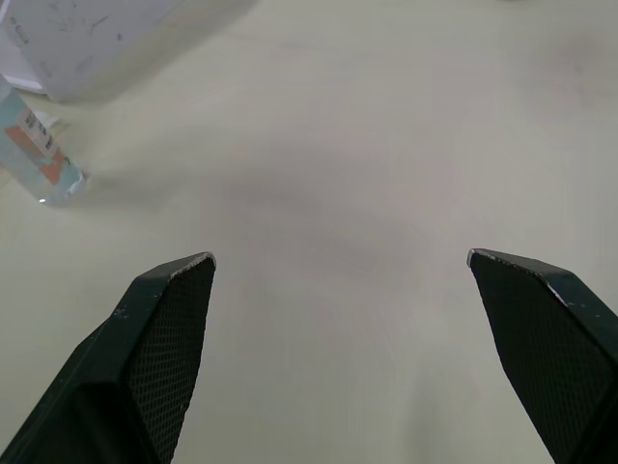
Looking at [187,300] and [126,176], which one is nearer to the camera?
[187,300]

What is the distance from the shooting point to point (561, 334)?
66mm

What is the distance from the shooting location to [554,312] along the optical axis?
67 millimetres

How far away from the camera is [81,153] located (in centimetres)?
26.6

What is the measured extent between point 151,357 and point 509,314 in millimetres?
73

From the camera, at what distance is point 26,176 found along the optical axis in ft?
0.726

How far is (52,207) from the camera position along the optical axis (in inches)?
9.38

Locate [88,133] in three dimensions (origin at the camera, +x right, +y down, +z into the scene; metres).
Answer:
(-0.165, -0.071, 0.279)

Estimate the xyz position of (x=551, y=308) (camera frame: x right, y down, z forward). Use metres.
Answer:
(0.044, 0.015, 0.068)

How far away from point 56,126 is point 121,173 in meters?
0.088

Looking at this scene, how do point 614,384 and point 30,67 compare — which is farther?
point 30,67

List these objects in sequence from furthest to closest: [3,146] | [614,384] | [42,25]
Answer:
[42,25] > [3,146] > [614,384]

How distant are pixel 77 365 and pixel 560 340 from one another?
3.15 inches

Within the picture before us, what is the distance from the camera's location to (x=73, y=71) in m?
0.309

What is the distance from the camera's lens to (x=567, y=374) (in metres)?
0.064

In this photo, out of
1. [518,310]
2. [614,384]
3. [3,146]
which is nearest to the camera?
[614,384]

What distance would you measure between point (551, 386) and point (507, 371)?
0.63 inches

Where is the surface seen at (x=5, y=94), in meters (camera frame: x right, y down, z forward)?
(-0.155, -0.068, 0.190)

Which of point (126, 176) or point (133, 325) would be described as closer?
point (133, 325)

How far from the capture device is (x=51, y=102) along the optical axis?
30.7 centimetres

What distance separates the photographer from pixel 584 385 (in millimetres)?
61
